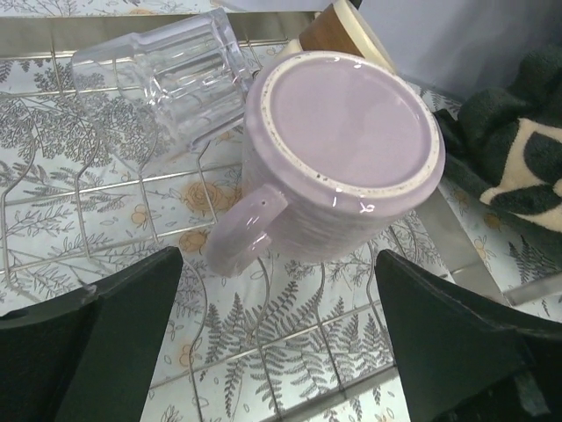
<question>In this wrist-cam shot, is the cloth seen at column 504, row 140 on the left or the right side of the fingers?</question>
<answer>right</answer>
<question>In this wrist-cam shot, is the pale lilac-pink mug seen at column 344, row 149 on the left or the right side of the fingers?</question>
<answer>right</answer>
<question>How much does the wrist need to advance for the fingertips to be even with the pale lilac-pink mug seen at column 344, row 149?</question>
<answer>around 4.0 cm</answer>
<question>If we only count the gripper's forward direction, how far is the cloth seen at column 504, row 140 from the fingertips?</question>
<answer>around 15.3 cm</answer>
